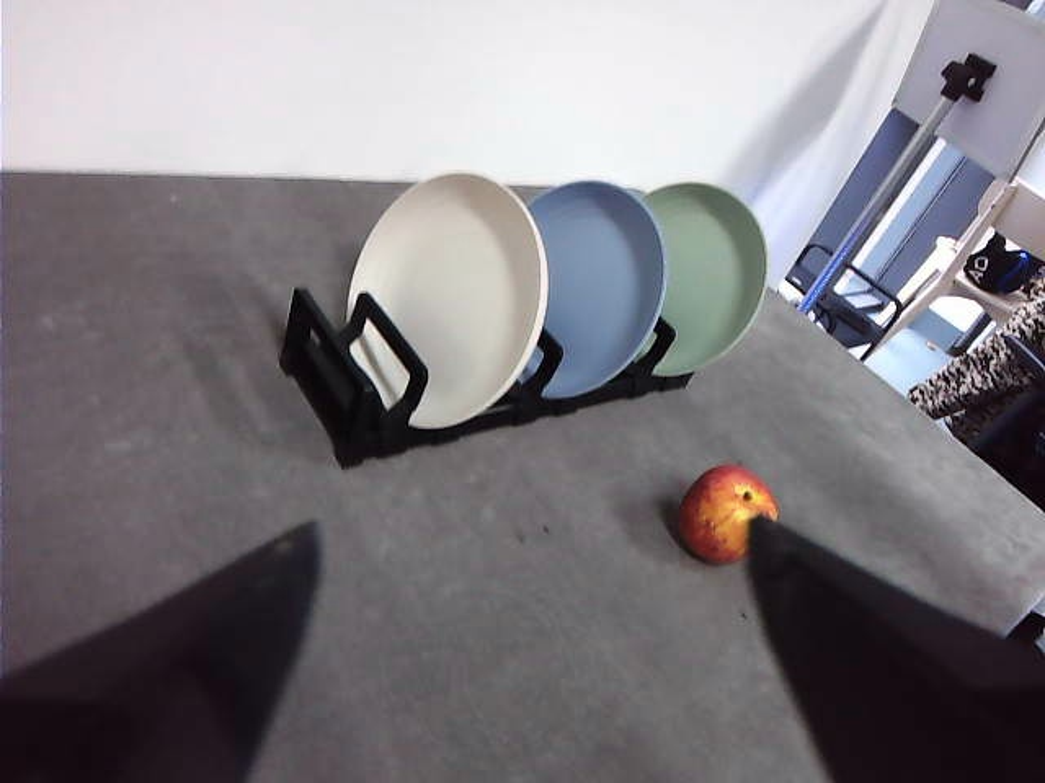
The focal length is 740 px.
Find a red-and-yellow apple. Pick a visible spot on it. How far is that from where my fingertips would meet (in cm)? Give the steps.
Where the fingertips would meet: at (533, 542), depth ≈ 13.3 cm
Red-and-yellow apple: at (727, 496), depth ≈ 57.6 cm
Ahead = object depth - fingertip depth = 57.6 - 13.3 = 44.3 cm
Right of the fingertips ≈ 15.0 cm
Down from the fingertips ≈ 5.4 cm
Straight-line distance = √(ahead² + right² + down²) = √(44.3² + 15.0² + 5.4²) = 47.1 cm
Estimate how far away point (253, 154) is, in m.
0.79
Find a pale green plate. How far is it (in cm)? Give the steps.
Position in the image: (712, 235)
Opposite edges: (703, 185), (713, 358)
Apparent size = √((713 - 703)² + (358 - 185)²) = 173 px
Real size ≈ 17.9 cm
Depth = focal length · real size / apparent size = 740 · 17.9 / 173 = 76.6 cm
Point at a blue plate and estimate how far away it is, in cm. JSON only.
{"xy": [608, 273], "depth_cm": 65.9}
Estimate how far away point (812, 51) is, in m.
1.18
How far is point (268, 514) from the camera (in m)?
0.49
